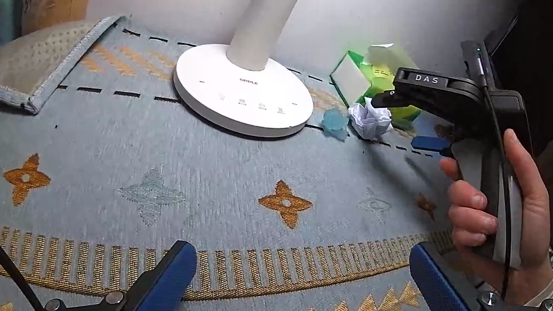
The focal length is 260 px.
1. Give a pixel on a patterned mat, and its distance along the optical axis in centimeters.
(x=220, y=183), 18 centimetres
